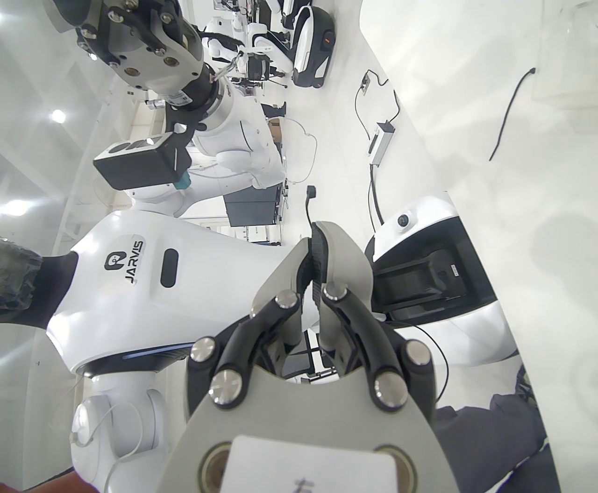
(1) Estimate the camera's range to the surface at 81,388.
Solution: Its depth is about 3268mm.
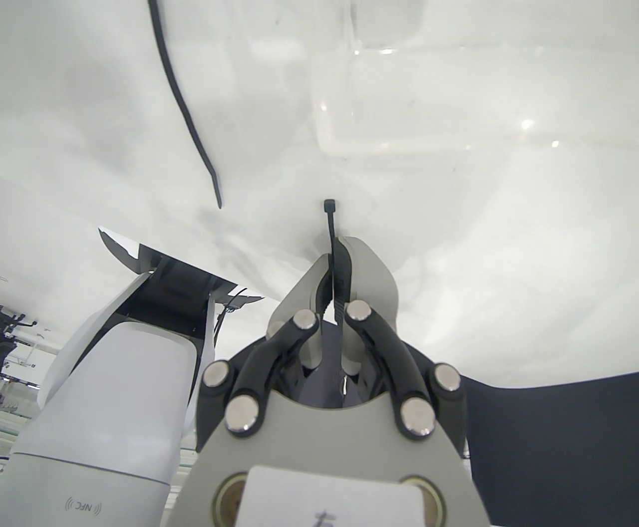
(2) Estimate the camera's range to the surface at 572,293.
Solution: Its depth is about 136mm.
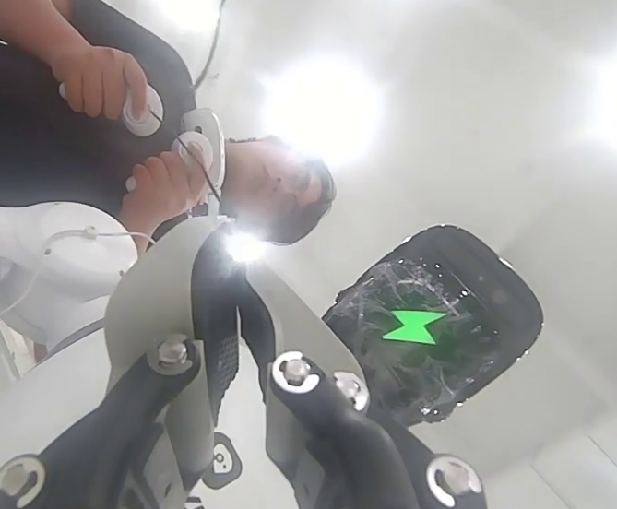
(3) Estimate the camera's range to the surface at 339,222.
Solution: Its depth is about 4451mm.
